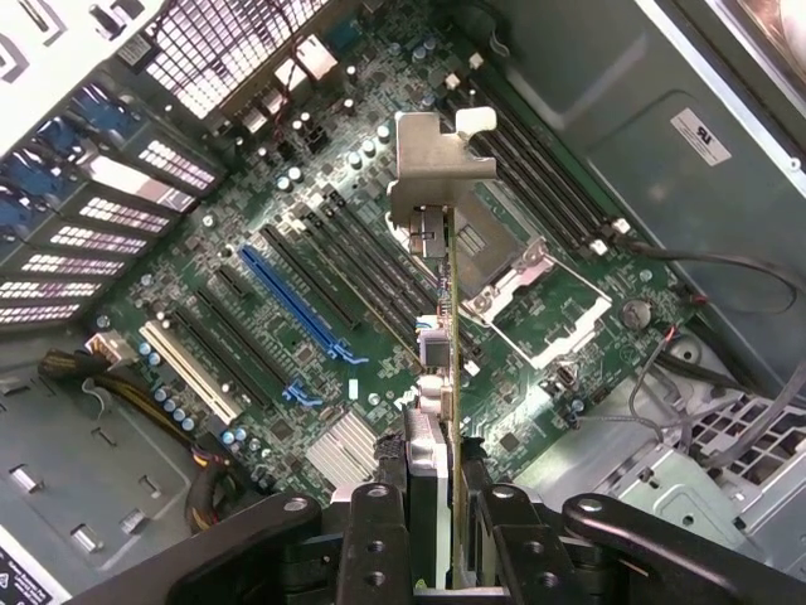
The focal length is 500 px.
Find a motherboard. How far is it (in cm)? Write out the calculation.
Pixel: (275, 322)
Edge pixels: (226, 446), (552, 134)
Apparent size = √((552 - 226)² + (446 - 134)²) = 451 px
True size ≈ 30.5 cm
Depth = focal length · true size / apparent size = 500 · 30.5 / 451 = 33.8 cm
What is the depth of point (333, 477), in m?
0.336
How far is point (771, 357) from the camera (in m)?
0.321
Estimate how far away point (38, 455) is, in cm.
23.7
